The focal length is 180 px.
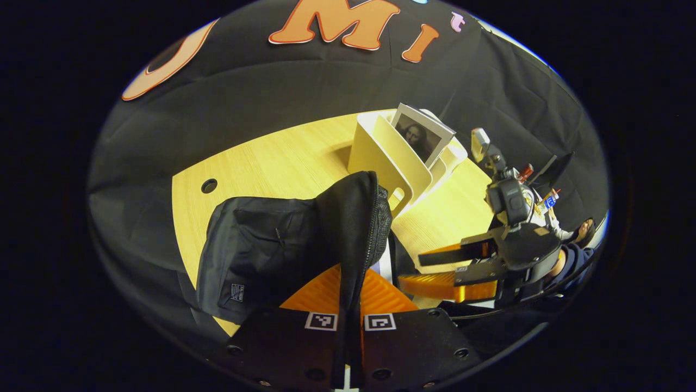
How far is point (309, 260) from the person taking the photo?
301 mm

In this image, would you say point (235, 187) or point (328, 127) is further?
point (328, 127)

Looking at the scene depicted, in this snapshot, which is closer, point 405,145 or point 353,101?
point 405,145

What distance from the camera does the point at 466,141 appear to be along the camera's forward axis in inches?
37.07

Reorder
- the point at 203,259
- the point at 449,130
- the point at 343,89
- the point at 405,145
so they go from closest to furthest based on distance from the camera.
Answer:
the point at 203,259 → the point at 449,130 → the point at 405,145 → the point at 343,89

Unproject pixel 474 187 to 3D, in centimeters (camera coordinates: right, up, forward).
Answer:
(55.5, 6.1, 59.5)

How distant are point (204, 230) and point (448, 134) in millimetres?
658

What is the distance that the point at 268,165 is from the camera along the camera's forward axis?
48.9cm

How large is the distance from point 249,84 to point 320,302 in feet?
1.853

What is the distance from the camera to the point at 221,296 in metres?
0.217

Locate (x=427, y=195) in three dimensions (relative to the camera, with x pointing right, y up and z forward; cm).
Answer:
(26.2, 1.6, 51.4)

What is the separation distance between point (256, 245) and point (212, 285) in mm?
137

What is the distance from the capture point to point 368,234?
119mm

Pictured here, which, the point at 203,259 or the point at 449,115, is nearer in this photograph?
the point at 203,259

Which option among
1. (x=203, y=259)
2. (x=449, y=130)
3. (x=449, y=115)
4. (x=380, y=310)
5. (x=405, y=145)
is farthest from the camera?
(x=449, y=115)

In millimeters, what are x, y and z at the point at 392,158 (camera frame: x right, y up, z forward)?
(129, 128, 450)

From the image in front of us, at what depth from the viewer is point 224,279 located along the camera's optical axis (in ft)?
0.798

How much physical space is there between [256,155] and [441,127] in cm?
54.7

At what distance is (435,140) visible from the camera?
1.178 feet

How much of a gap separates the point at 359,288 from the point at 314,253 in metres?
0.229

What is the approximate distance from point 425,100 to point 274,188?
847 millimetres

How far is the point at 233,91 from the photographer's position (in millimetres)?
318

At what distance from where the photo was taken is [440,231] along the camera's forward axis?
45.4 cm
